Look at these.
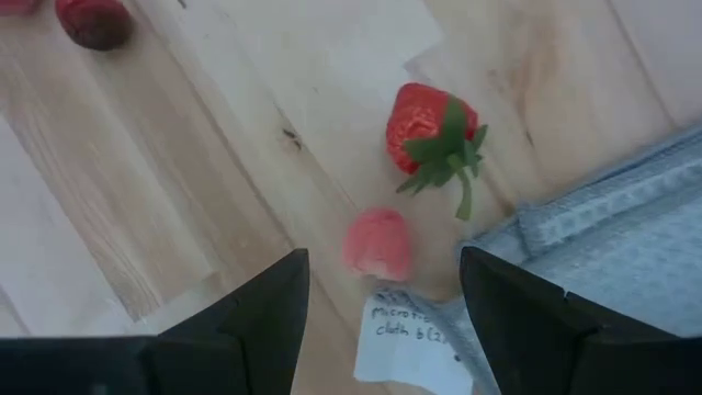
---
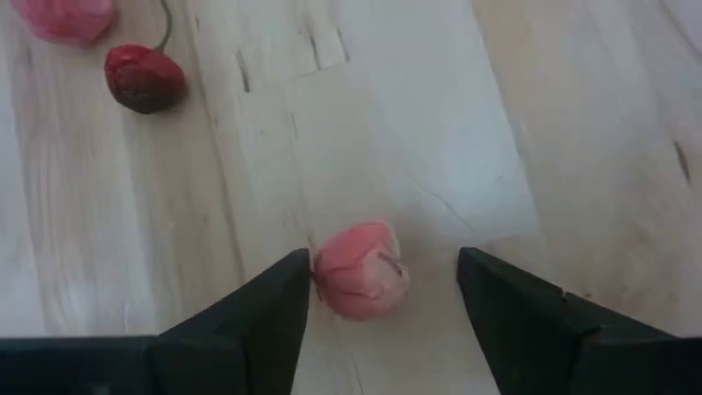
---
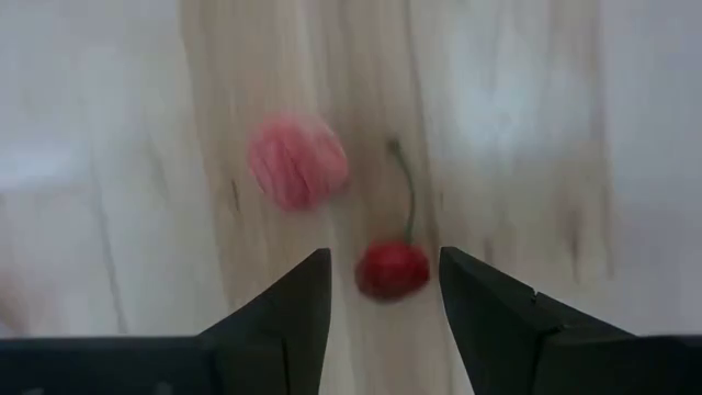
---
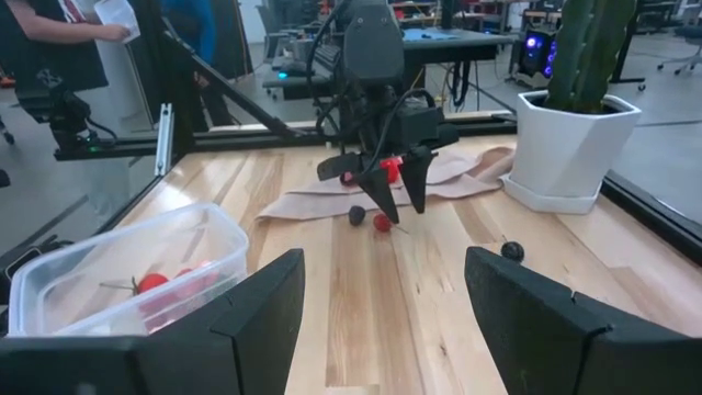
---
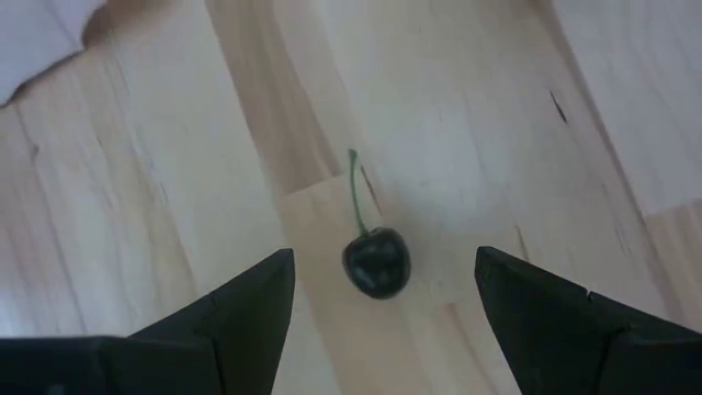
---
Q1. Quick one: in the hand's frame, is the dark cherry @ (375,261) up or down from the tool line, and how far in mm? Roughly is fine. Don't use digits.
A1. down by ten millimetres

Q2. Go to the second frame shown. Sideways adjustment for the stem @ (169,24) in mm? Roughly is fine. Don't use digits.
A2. left by eighty millimetres

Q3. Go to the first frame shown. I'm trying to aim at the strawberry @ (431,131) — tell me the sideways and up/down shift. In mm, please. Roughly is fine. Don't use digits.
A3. right by sixteen millimetres, then up by thirty-six millimetres

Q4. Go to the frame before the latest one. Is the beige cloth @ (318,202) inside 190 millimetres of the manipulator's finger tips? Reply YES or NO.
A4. NO

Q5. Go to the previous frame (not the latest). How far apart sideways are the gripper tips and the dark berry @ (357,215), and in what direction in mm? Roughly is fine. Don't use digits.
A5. left by four millimetres

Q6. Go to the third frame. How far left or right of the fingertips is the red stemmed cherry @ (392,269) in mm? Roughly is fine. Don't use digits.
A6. right by two millimetres

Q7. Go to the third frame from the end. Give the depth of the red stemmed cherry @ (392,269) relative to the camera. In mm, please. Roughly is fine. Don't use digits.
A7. one hundred eleven millimetres

